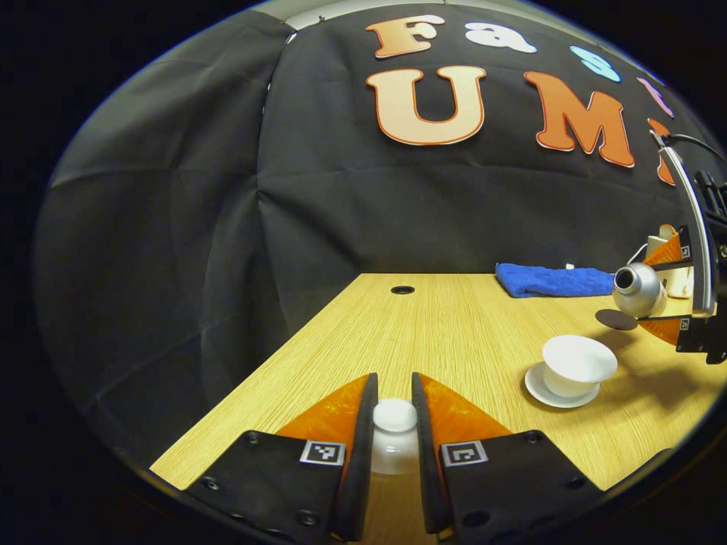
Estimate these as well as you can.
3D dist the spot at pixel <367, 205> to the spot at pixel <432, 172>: 0.191 metres
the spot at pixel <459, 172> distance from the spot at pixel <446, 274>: 0.309 metres
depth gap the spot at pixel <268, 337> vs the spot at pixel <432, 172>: 0.104 metres
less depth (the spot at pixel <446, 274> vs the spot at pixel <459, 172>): The spot at pixel <459, 172>
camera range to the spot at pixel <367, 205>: 0.602 metres
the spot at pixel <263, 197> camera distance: 0.588 metres
